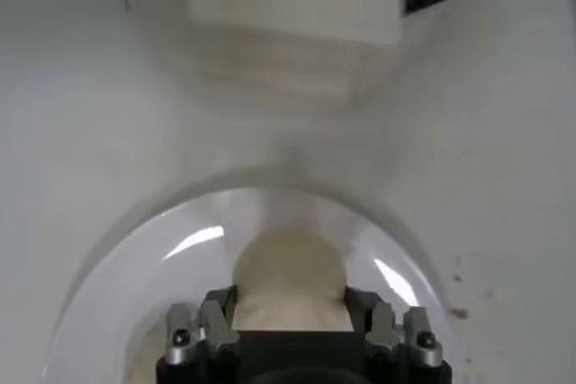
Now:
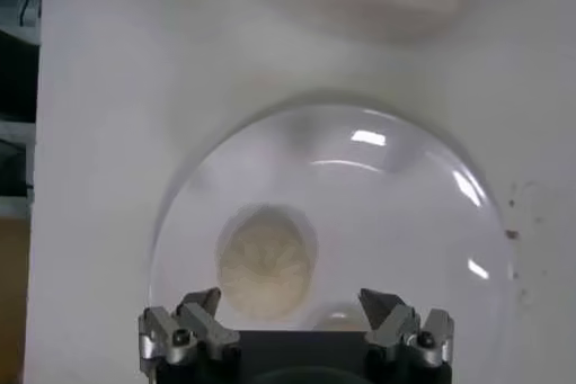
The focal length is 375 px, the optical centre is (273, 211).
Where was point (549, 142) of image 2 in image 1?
[489, 209]
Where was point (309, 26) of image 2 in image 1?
[226, 101]
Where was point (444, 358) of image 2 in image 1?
on the gripper
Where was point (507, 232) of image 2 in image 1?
[455, 312]
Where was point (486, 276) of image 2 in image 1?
hidden
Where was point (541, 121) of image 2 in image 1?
[479, 187]
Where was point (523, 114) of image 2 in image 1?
[459, 181]
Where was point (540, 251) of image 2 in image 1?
[492, 329]
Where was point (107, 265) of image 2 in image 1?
out of view
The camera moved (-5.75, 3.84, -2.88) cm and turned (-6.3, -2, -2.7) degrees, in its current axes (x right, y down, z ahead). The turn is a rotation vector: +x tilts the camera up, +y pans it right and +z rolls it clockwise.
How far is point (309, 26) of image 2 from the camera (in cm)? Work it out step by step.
Same point in image 1: (226, 101)
Lens distortion: small
Corrected for the turn = (226, 101) rotated by (6.3, 2, 2.7) degrees = (244, 53)
Parallax in x = 244 - 309 = -65 px
Pixels from centre = 244 - 273 = -29 px
Depth = (focal length * move right - pixels from centre * move ahead) / parallax = (375 * (-5.75) - (-29) * (-2.88)) / (-65) = (-2156.25 - 83.52) / (-65) = -2239.77 / (-65) = 34.5 cm
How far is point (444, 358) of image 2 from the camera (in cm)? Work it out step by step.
Same point in image 1: it moves with the camera, so can't triangulate
Estimated depth: about 15.1 cm
